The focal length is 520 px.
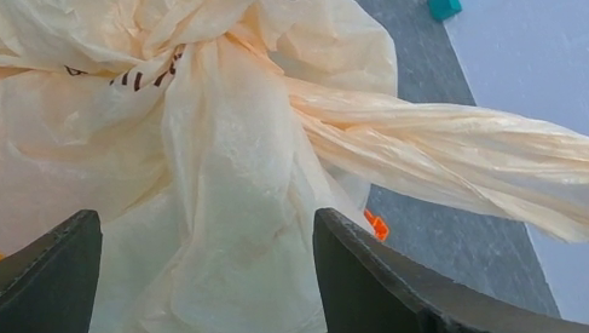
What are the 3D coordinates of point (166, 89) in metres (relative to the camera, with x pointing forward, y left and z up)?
(0.152, 0.038, 0.023)

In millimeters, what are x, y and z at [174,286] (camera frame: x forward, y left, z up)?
(162, 38, -38)

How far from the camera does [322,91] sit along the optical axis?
0.570 feet

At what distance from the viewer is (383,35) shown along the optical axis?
19.0 cm

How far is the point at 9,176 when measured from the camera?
0.183 meters

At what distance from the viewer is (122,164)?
0.563 ft

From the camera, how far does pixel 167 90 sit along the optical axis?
15.0cm

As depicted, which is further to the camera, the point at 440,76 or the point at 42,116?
the point at 440,76

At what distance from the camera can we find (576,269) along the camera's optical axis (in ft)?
2.043

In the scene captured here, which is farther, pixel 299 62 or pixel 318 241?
pixel 299 62

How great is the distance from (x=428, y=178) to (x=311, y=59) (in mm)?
54

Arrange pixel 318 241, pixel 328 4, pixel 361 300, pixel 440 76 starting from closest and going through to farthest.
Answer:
pixel 361 300
pixel 318 241
pixel 328 4
pixel 440 76

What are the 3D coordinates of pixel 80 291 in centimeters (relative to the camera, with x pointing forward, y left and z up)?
(11.8, 5.1, -3.0)

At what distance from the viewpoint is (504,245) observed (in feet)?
1.961

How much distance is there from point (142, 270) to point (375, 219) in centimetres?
27.7

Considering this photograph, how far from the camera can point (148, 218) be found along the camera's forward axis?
16.8 centimetres

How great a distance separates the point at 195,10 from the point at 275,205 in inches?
2.41

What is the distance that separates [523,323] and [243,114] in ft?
0.318

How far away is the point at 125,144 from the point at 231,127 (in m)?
0.043

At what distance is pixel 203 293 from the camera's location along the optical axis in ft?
0.541

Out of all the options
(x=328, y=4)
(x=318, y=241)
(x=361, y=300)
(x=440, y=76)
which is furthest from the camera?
(x=440, y=76)

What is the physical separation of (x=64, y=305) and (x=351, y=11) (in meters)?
0.133

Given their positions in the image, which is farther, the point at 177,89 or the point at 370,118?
the point at 370,118
